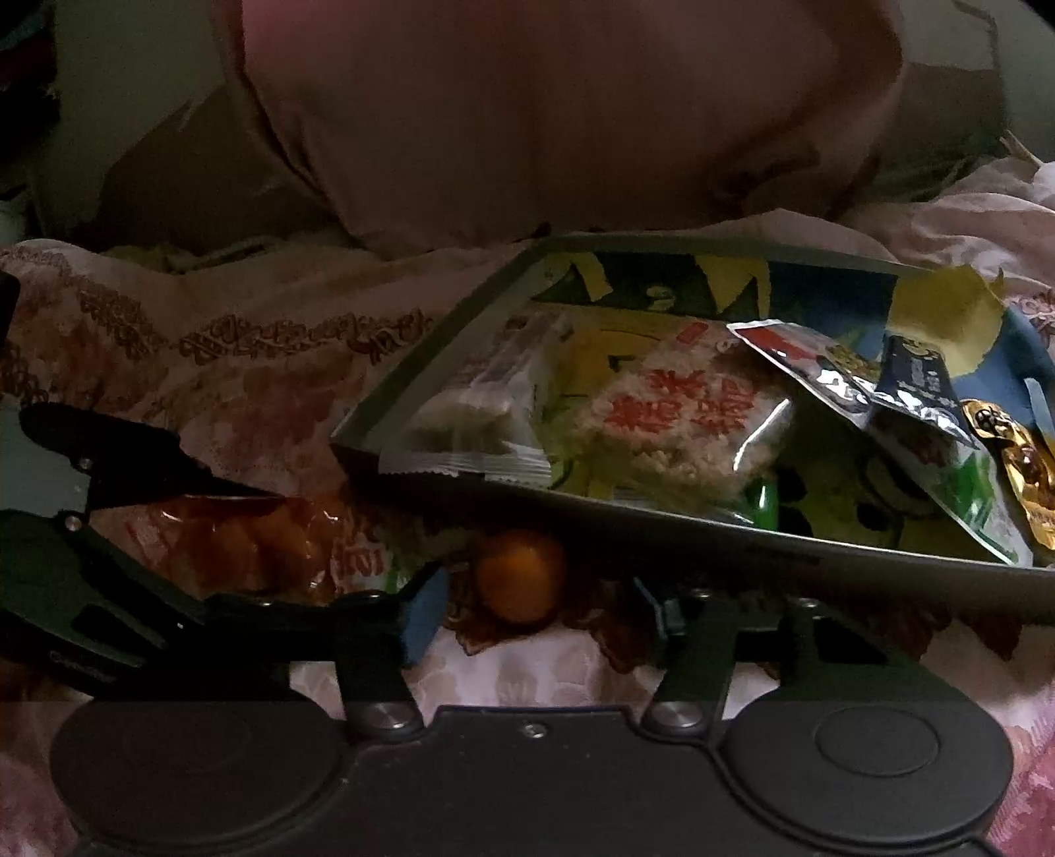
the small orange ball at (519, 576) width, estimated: 3.4 cm.
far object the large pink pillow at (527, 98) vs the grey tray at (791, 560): The large pink pillow.
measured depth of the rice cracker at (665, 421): 17.1 cm.
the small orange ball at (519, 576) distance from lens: 15.7 cm.
